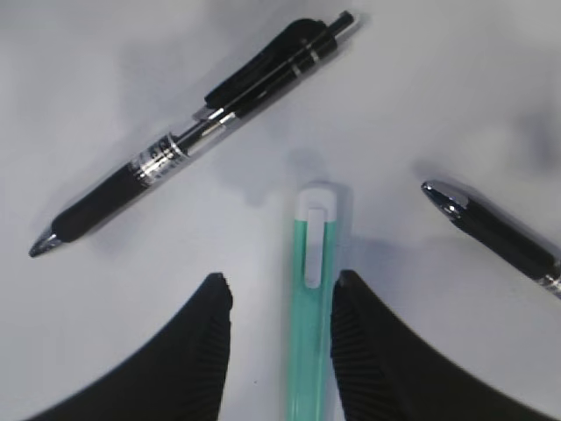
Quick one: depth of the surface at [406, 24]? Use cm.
15.3 centimetres

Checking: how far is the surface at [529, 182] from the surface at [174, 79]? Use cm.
13.7 centimetres

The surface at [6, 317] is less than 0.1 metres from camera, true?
no

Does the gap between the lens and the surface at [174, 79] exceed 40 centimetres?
no

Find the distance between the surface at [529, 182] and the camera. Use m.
0.160 metres

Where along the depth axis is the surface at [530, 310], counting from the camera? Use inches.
6.7 inches

